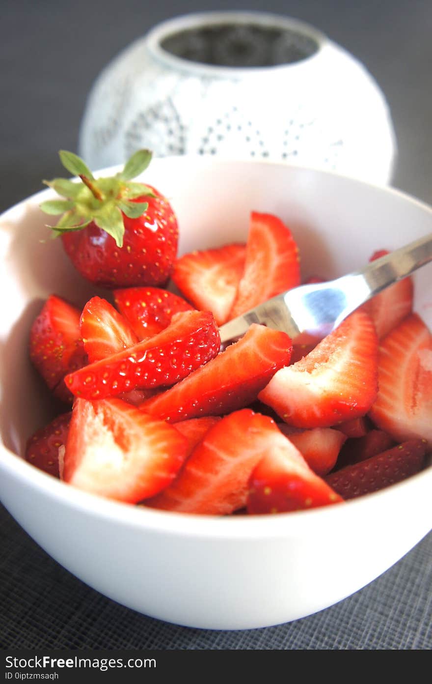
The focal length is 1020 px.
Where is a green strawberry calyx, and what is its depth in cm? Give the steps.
Pixel: (97, 196)
Edges: (40, 207), (149, 188)
Apparent size = √((149 - 40)² + (207 - 188)²) = 111 px
Real size ≈ 2.9 cm
Depth = focal length × real size / apparent size = 1020 × 2.9 / 111 = 26.6 cm
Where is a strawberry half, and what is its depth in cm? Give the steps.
Pixel: (151, 359)
Edges: (73, 393), (218, 330)
Apparent size = √((218 - 73)² + (393 - 330)²) = 158 px
Real size ≈ 3.8 cm
Depth = focal length × real size / apparent size = 1020 × 3.8 / 158 = 24.5 cm
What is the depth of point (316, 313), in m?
0.270
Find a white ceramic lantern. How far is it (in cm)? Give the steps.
Pixel: (240, 96)
Edges: (93, 88), (386, 107)
Apparent size = √((386 - 93)² + (107 - 88)²) = 294 px
Real size ≈ 9.7 cm
Depth = focal length × real size / apparent size = 1020 × 9.7 / 294 = 33.7 cm
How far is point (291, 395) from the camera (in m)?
0.242
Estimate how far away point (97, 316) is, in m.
0.253
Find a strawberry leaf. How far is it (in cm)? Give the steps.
Pixel: (111, 223)
Edges: (104, 210), (122, 245)
Apparent size = √((122 - 104)² + (245 - 210)²) = 39 px
Real size ≈ 1.0 cm
Depth = focal length × real size / apparent size = 1020 × 1.0 / 39 = 26.2 cm
